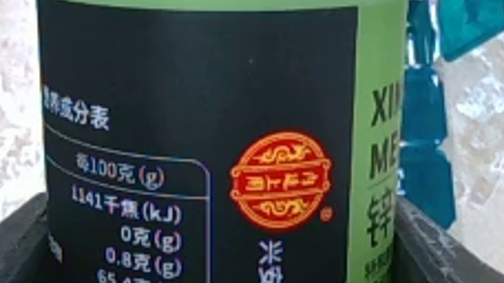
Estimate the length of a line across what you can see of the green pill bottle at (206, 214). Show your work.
Real size ≈ 4.5 cm
Endpoints: (49, 214), (392, 214)
Apparent size = 392 - 49 = 343 px
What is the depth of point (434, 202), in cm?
28.9
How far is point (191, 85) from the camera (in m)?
0.097
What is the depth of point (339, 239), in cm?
10.6
